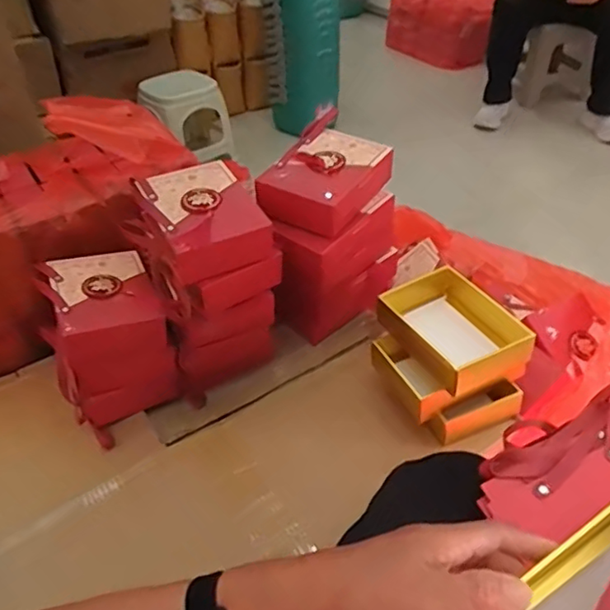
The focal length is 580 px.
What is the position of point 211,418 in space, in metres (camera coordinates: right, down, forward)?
(-0.137, 0.166, 0.853)

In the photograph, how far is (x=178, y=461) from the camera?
77.7 cm

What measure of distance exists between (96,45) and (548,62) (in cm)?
164.1

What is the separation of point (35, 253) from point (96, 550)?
41.9 cm

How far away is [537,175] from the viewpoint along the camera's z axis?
2035 mm

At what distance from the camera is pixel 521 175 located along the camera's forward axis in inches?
81.40

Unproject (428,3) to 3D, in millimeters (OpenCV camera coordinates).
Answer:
(534, -1306, 2524)

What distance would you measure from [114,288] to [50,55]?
4.382 ft

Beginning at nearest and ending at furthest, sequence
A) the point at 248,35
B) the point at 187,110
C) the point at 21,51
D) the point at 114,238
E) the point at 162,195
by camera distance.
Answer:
the point at 162,195 → the point at 114,238 → the point at 21,51 → the point at 187,110 → the point at 248,35

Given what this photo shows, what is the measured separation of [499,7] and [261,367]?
5.643 ft

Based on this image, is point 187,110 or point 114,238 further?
point 187,110

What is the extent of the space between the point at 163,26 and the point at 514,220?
139.1cm

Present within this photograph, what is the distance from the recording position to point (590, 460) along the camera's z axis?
0.506m

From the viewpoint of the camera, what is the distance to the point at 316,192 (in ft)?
2.595

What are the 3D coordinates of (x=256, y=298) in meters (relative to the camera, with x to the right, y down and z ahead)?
(-0.067, -0.009, 0.814)

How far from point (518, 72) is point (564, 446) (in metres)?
2.016

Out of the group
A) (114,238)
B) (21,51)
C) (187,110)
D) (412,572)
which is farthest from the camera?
(187,110)

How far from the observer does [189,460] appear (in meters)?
0.780

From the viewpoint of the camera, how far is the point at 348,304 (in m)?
0.953

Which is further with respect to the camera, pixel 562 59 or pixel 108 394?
pixel 562 59

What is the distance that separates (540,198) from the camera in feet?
6.382

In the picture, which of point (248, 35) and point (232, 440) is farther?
point (248, 35)

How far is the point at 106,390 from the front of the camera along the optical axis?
79.7cm
